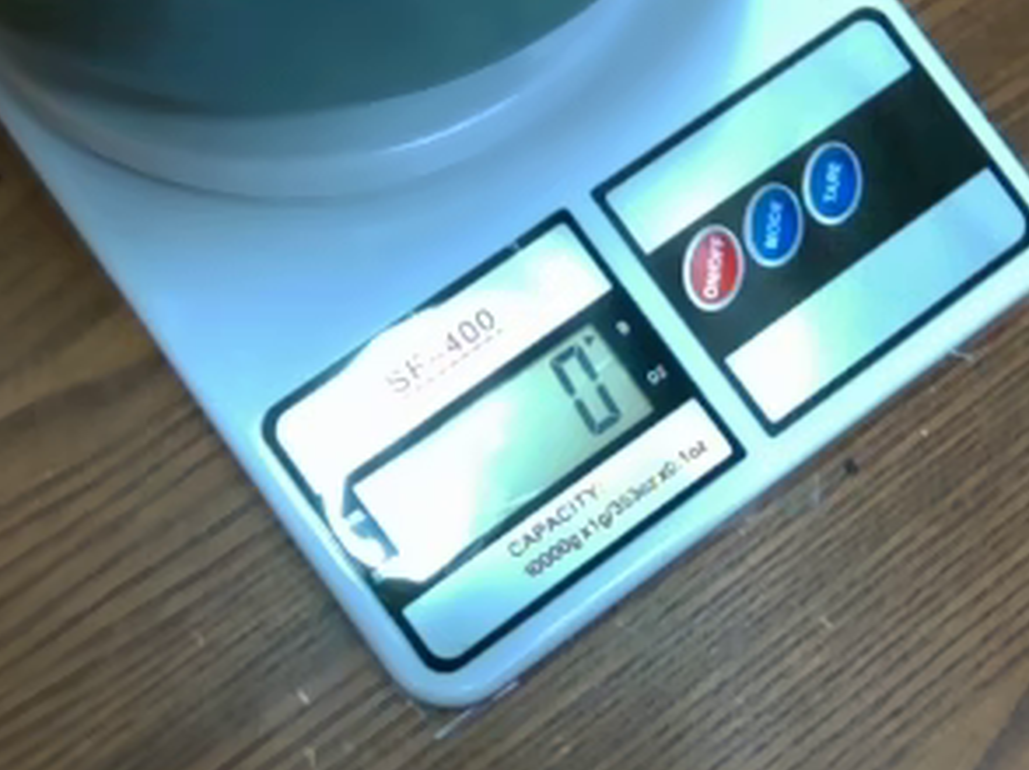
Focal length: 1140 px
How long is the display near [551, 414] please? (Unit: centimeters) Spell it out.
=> five centimetres
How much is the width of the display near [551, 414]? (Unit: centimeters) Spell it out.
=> two centimetres
